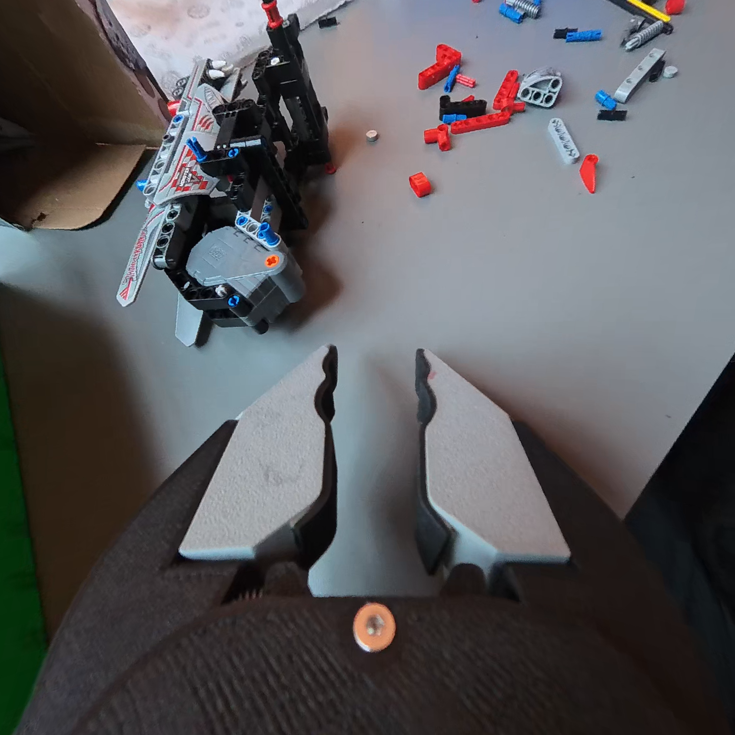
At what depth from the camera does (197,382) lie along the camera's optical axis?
18.7cm

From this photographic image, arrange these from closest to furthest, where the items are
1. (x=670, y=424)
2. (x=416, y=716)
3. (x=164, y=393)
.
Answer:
(x=416, y=716) → (x=670, y=424) → (x=164, y=393)

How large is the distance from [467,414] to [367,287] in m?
0.124

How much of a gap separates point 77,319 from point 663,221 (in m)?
0.342

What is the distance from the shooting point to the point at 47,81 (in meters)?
0.250

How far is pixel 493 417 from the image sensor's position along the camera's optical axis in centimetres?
9.3

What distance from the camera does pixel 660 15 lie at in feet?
0.859

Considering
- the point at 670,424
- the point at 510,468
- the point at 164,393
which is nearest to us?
the point at 510,468

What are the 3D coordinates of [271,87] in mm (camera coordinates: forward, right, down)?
(197, -51, -149)

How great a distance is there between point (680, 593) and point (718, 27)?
380mm

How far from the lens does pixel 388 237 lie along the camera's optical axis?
0.701ft

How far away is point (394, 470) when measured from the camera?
155 millimetres

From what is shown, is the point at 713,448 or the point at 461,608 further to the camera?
the point at 713,448

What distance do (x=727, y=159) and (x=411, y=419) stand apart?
0.801ft

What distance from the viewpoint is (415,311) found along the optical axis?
0.189 m

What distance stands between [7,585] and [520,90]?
0.382 metres

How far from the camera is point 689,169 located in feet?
0.675

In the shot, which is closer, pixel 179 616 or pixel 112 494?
pixel 179 616

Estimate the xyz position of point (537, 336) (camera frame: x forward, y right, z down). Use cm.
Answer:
(17.4, 8.6, -1.5)

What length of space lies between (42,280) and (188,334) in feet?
0.408

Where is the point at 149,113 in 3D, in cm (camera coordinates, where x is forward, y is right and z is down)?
(25.1, -14.7, -17.1)

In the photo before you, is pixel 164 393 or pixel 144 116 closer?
pixel 164 393

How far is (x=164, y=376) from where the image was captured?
0.629 feet
